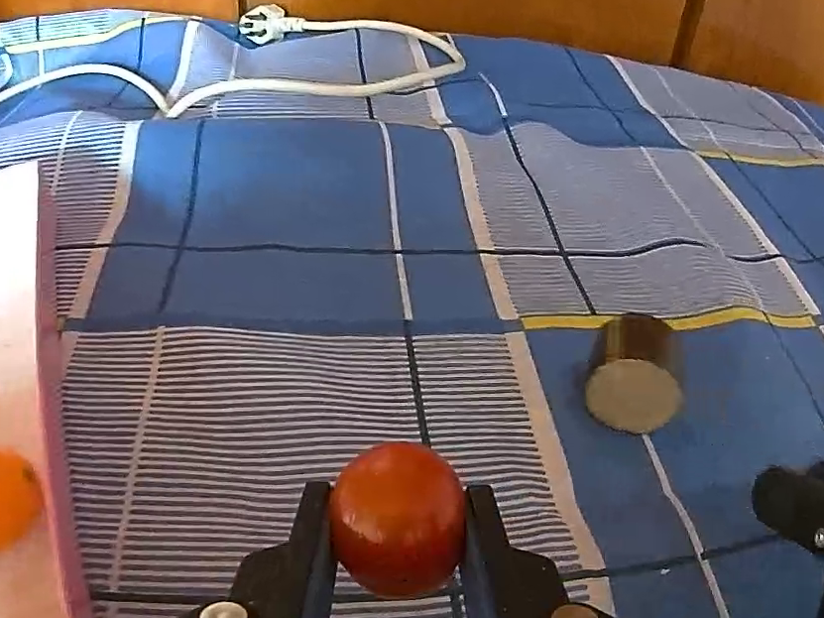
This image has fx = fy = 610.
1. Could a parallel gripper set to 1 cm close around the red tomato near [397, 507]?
no
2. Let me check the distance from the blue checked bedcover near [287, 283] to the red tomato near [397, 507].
15.2 cm
